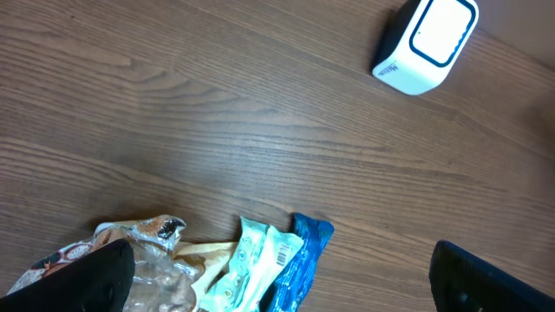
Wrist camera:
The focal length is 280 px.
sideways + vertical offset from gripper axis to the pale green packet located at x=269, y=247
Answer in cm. left: 1.0, then down: 16.6
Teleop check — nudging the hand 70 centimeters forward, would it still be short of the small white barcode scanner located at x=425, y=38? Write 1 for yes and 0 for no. 0
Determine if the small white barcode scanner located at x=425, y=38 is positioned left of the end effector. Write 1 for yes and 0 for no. 0
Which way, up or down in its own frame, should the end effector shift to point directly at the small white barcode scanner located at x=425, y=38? up
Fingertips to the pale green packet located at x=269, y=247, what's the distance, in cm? 24.2
